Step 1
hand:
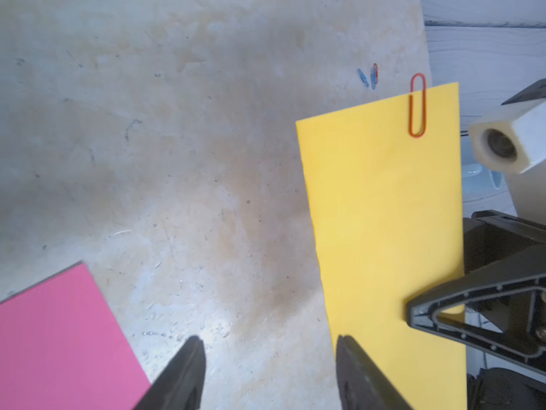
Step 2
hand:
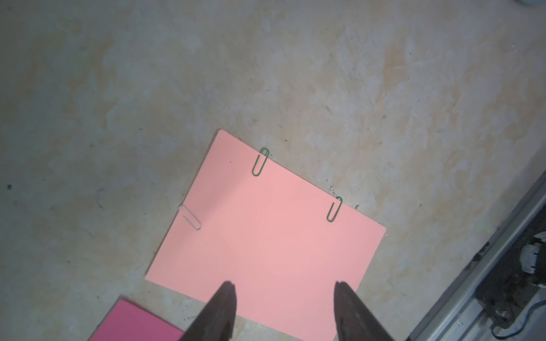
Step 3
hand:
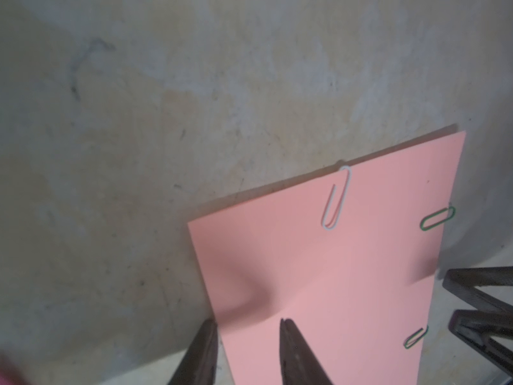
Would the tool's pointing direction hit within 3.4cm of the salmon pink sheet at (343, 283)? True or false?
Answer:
False.
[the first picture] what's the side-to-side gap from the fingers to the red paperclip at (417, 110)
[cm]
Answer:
Compared with the fingertips, the red paperclip at (417, 110) sits off to the side by 7.2cm to the right.
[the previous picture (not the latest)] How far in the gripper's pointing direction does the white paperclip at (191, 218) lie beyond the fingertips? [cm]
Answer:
Counting only the direction the gripper points, the white paperclip at (191, 218) is ahead of the jaw tips by 8.0cm.
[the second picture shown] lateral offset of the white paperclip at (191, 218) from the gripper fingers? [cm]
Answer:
The TCP must translate sideways to align with the white paperclip at (191, 218), by 8.1cm to the left.
